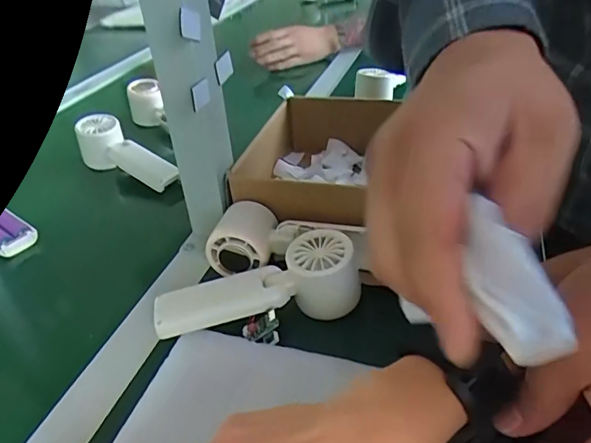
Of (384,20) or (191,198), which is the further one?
(191,198)

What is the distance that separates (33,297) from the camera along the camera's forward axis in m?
0.94

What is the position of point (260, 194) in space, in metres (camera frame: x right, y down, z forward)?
(-0.033, -0.025, 0.443)

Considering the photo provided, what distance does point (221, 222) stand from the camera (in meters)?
0.44

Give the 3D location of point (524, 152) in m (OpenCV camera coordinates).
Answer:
(0.092, -0.028, 0.193)

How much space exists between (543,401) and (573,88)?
28.7 cm

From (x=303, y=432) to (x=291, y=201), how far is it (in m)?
0.24

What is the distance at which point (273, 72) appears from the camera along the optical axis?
945mm

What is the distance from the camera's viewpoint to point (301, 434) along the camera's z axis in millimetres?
226

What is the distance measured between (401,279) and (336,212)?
0.23 meters

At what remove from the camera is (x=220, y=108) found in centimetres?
43.8

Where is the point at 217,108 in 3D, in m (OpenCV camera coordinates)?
(-0.070, -0.102, 0.430)

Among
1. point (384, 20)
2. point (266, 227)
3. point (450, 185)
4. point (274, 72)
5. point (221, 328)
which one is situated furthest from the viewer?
point (274, 72)

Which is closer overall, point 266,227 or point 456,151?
point 456,151

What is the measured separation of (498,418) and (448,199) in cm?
14.7

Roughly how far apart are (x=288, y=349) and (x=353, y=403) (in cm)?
12.8

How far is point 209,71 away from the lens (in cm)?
41.0

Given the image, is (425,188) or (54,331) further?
(54,331)

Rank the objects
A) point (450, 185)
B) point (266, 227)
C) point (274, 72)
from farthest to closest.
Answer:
1. point (274, 72)
2. point (266, 227)
3. point (450, 185)

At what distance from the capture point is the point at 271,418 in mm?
239

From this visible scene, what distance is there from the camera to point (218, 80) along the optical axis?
0.43 meters

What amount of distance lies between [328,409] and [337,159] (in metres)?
0.38

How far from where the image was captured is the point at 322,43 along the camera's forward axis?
38.19 inches
